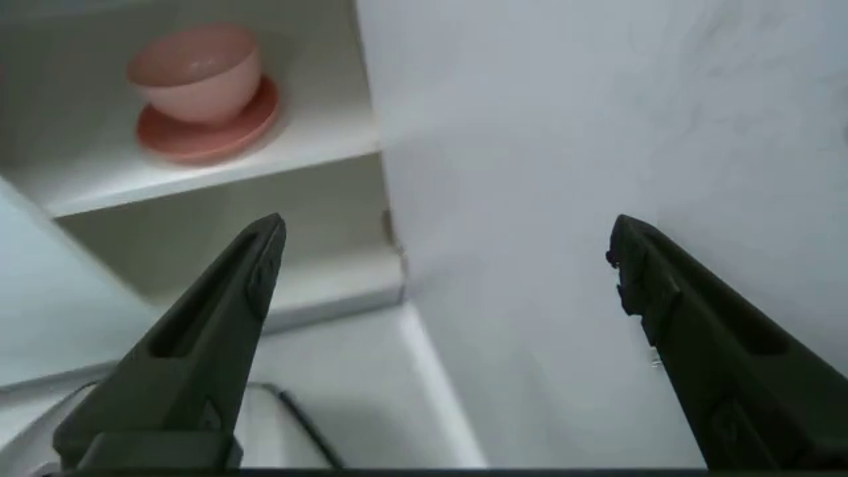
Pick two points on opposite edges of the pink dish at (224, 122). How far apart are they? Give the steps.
Actual size ≈ 14.9 cm
Endpoints: (142, 144), (278, 109)
Size in pixels = √((278 - 142)² + (144 - 109)²) = 140 px
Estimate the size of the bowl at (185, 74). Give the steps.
Actual size ≈ 13.7 cm
Endpoints: (127, 74), (260, 74)
Size in pixels = 260 - 127 = 133 px
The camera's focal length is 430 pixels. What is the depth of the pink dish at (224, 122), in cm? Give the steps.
Depth = focal length · actual size / size in pixels = 430 · 14.9 / 140 = 45.8 cm
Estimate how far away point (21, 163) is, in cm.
47.4
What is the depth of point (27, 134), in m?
0.498
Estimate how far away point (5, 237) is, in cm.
44.9
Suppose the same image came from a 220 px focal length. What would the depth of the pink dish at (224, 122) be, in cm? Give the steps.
Depth = focal length · actual size / size in pixels = 220 · 14.9 / 140 = 23.4 cm
